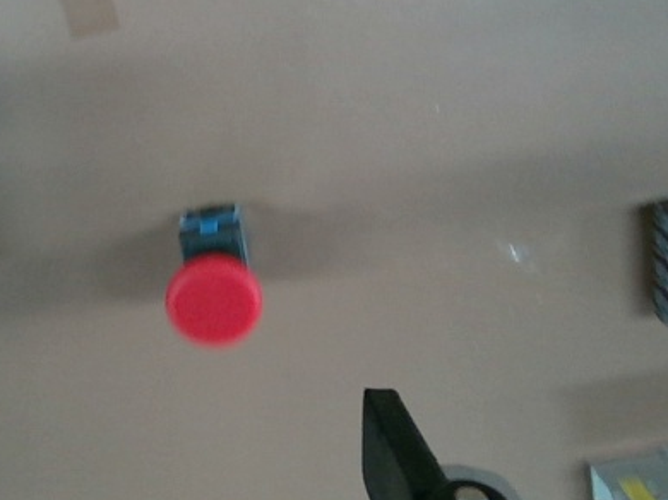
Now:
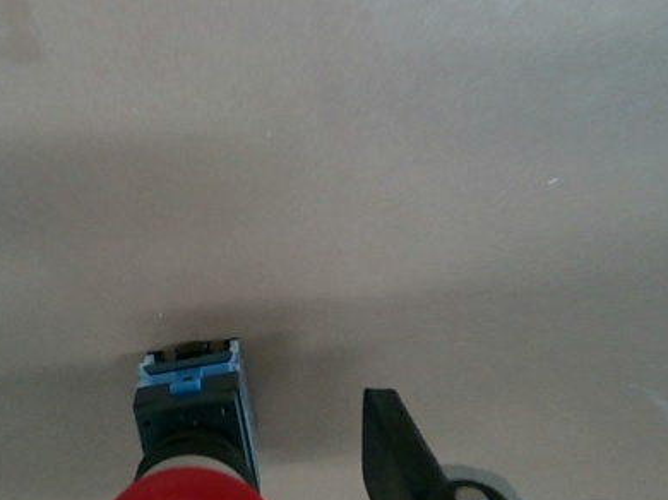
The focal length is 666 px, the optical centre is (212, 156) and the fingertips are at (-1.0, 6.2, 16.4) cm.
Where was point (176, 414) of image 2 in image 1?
[204, 245]
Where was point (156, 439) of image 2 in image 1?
[193, 254]
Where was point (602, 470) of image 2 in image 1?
[463, 287]
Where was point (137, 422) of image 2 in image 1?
[183, 244]
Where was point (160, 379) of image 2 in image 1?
[192, 225]
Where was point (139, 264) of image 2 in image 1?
[179, 157]
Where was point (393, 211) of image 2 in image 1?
[337, 126]
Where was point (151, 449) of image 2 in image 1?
[191, 258]
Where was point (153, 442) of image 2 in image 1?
[192, 255]
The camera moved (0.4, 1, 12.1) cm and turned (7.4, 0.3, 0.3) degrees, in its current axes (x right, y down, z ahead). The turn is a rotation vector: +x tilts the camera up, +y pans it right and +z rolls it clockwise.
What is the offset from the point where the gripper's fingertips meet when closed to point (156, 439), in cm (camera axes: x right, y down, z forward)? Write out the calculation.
Match in image 1: (193, 254)
Lens distortion: small
With the camera's turn undone = (193, 254) rotated by (-7.4, -0.3, -0.3) degrees = (190, 344)
Shift in y = 344 - 439 = -95 px
Pixels from centre = 344 - 156 = 188 px
Depth = (focal length * move down - pixels from centre * move ahead) / shift = (666 * 1 - 188 * 12.1) / (-95) = (666 - 2274.8) / (-95) = -1608.8 / (-95) = 16.9 cm
Right of the camera = (x - centre x) * depth / focal length = (156 - 212) * 16.9 / 666 = -1.4 cm
Down from the camera = (y - centre y) * depth / focal length = (439 - 156) * 16.9 / 666 = 7.2 cm
From the fingertips = (right, down, depth) - fingertips = (-1.4, 7.2, 16.9) - (-1.0, 6.2, 16.4) = (-0.4, 1.0, 0.5) cm
Between the fingers? yes
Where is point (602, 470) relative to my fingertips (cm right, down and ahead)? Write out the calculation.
Match in image 1: (463, 287)
Lens distortion: small
With the camera's turn undone = (463, 287) rotated by (-7.4, -0.3, -0.3) degrees = (469, 377)
Shift in x = 469 - 602 = -133 px
Pixels from centre = 469 - 212 = 257 px
Depth = (focal length * move right - pixels from centre * move ahead) / shift = (666 * 0.4 - 257 * 12.1) / (-133) = (266.4 - 3109.7) / (-133) = -2843.3 / (-133) = 21.4 cm
Right of the camera: about 12.7 cm
Down from the camera: about 10.2 cm
From the fingertips = (right, down, depth) - fingertips = (12.7, 10.2, 21.4) - (-1.0, 6.2, 16.4) = (13.7, 4.0, 5.0) cm
Between the fingers? no
